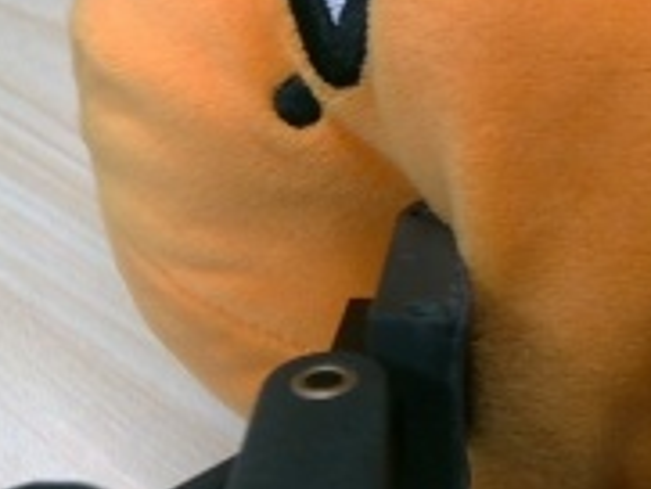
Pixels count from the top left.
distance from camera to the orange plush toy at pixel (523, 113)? around 7.3 cm
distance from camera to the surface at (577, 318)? around 7.8 cm
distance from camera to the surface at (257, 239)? around 10.1 cm
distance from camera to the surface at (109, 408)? around 18.2 cm
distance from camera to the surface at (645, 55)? around 6.9 cm
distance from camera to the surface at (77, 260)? around 19.9 cm
